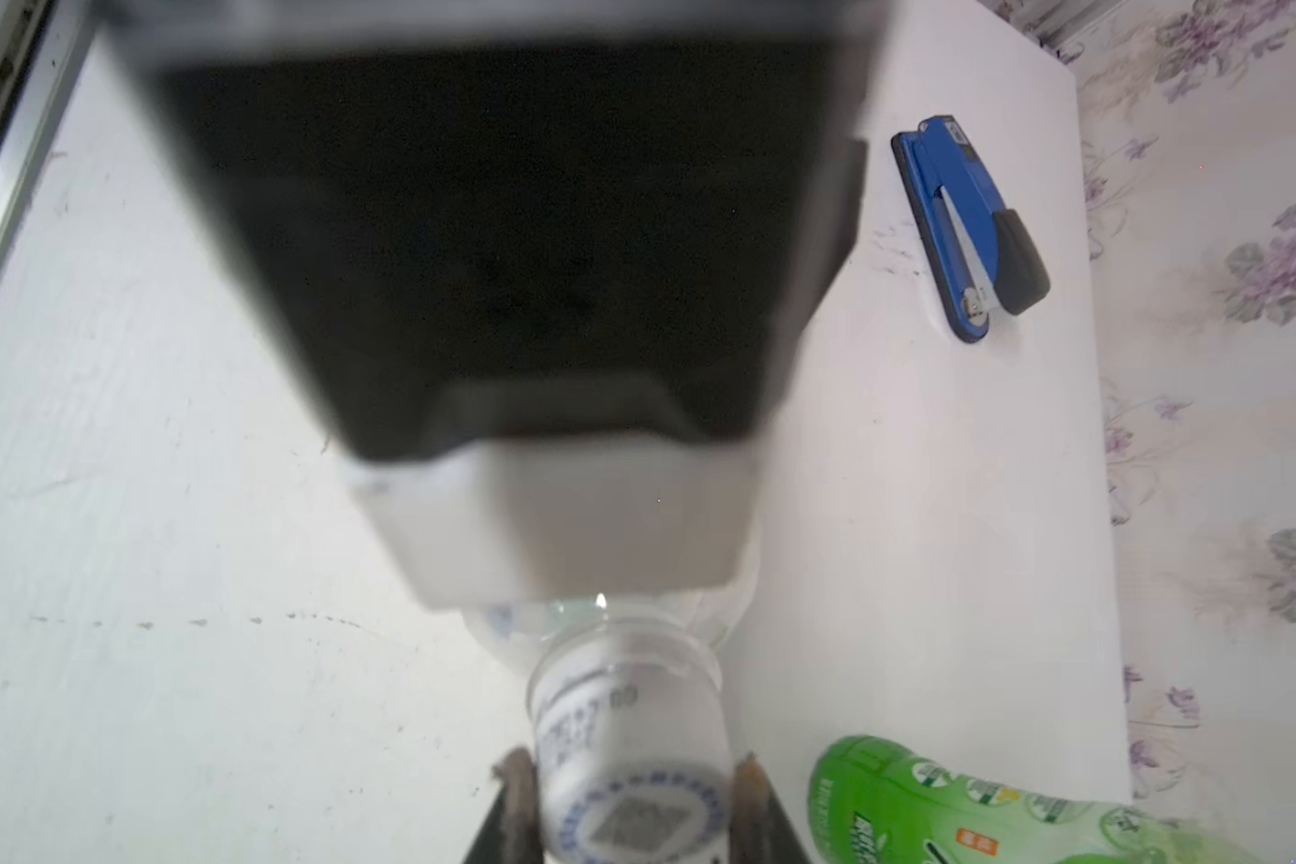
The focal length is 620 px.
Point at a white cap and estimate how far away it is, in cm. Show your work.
Position in the image: (632, 751)
Edges: (536, 757), (725, 736)
Size in the image = sqrt((725 - 536)^2 + (757 - 736)^2) = 190 px
Physical size ≈ 2.9 cm
Depth = focal length * physical size / size in the image = 620 * 2.9 / 190 = 9.5 cm
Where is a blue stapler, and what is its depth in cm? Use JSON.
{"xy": [985, 267], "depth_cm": 43.6}
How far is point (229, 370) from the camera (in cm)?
25.2
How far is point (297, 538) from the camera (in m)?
0.252
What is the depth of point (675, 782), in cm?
8.9
